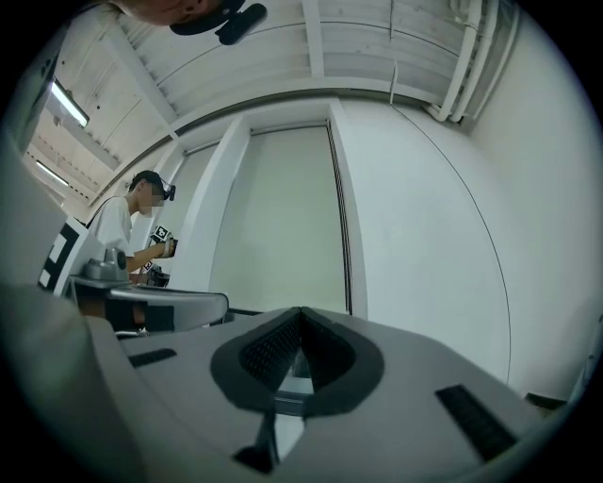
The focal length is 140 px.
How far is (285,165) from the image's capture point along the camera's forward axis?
92.1 cm

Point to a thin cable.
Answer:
(469, 189)

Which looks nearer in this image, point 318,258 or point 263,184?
point 318,258

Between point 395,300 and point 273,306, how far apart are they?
501 millimetres

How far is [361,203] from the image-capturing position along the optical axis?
52.6 cm

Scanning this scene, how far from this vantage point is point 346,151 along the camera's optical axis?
0.645 metres

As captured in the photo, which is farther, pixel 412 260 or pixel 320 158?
pixel 320 158

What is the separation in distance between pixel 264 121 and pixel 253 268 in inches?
49.94

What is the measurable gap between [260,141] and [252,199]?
2.108 ft

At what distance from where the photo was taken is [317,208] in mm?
770

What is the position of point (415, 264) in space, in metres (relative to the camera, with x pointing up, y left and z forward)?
(-0.088, -0.400, 0.421)

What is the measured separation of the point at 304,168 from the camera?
2.924 ft

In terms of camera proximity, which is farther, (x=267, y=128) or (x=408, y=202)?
(x=267, y=128)

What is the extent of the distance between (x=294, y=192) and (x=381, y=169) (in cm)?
48.8

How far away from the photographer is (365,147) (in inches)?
25.73

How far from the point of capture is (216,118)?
105.8 centimetres

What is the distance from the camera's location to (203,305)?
0.099 meters

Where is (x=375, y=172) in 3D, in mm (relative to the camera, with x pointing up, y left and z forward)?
(313, -344, 583)
